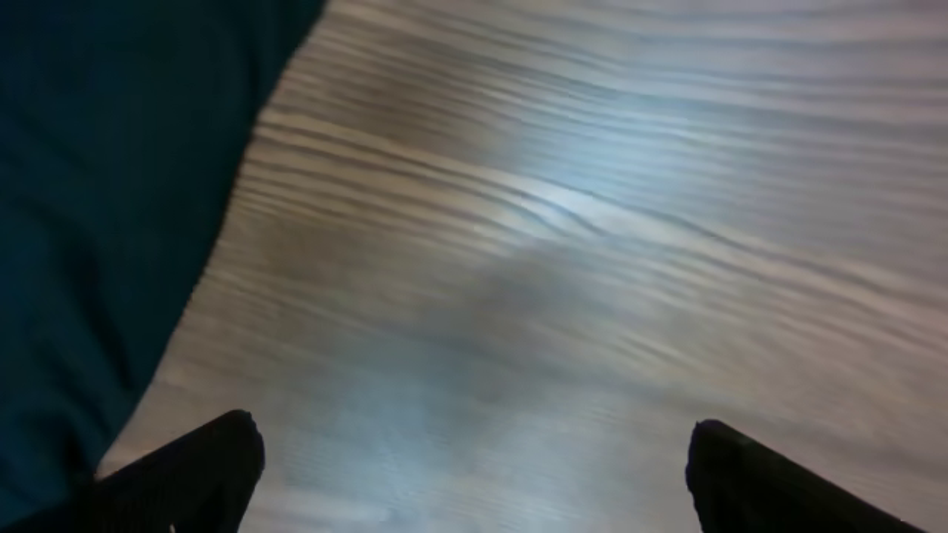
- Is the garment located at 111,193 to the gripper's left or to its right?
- Left
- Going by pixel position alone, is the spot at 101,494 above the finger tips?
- No
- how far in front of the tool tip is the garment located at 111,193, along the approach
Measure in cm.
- 10.2 cm
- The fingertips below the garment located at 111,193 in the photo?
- Yes
